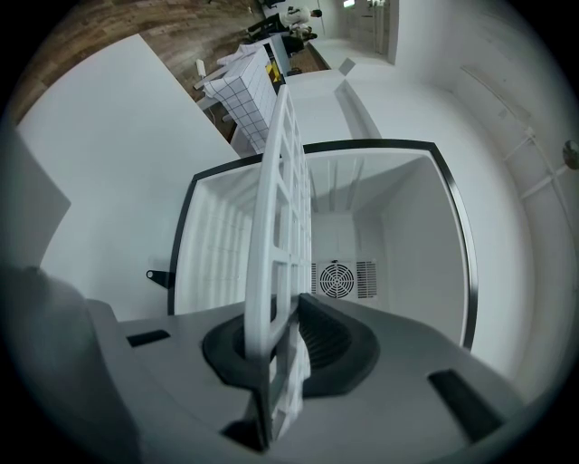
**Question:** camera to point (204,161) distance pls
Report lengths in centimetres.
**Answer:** Close to 36.1 centimetres.

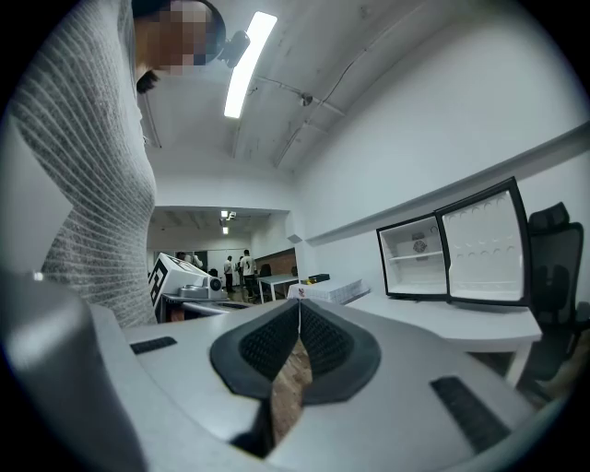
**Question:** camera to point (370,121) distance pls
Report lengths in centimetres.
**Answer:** Close to 132.3 centimetres.

